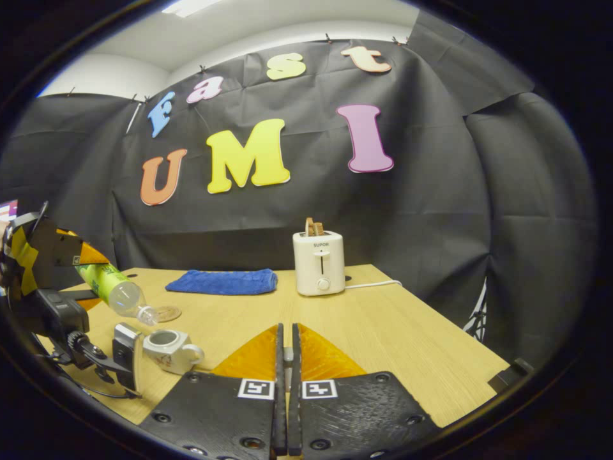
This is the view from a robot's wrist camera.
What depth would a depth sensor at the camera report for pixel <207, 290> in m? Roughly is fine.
0.52 m
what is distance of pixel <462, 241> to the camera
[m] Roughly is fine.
0.55 m
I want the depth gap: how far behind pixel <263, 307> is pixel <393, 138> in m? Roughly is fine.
0.18 m
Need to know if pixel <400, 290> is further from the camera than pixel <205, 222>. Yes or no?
No
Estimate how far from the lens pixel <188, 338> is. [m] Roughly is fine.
0.20 m
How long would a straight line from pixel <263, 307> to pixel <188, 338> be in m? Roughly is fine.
0.24 m
